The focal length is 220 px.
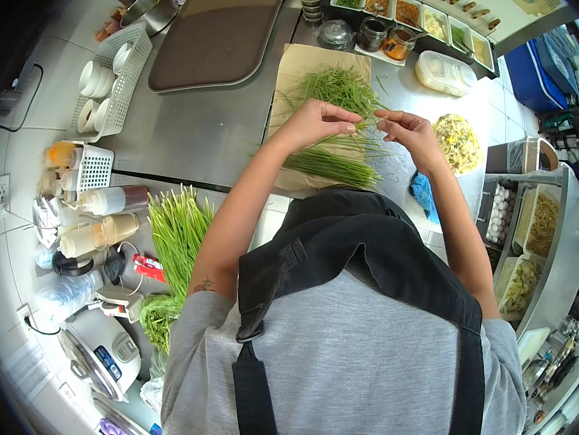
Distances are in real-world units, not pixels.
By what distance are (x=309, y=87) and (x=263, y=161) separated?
244 millimetres

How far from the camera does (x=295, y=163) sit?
457 mm

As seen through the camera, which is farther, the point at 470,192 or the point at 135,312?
the point at 135,312

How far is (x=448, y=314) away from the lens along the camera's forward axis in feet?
0.463

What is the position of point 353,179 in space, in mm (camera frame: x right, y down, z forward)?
(128, -77, 435)

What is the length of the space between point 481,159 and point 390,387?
52.7 cm

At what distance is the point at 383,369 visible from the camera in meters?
0.126

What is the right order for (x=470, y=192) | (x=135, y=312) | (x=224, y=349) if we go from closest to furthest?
1. (x=224, y=349)
2. (x=470, y=192)
3. (x=135, y=312)

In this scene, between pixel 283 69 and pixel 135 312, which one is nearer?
pixel 283 69

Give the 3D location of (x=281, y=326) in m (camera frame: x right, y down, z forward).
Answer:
(-0.007, 0.083, 0.158)

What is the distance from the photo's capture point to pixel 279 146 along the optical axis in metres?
0.309

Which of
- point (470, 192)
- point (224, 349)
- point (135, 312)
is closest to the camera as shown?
point (224, 349)

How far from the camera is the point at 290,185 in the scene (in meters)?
0.436

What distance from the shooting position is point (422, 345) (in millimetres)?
131

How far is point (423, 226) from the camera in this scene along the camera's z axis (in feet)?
1.458

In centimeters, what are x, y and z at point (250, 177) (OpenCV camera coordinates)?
(-5.6, -5.8, 31.3)

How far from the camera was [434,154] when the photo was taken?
0.871ft

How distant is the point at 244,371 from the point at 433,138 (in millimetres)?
368

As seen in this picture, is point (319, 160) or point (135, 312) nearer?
point (319, 160)

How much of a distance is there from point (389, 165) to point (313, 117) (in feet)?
0.741

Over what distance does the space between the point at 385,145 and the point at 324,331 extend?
16.37 inches

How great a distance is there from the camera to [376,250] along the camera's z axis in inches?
8.46

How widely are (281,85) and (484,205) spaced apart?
112.4 centimetres
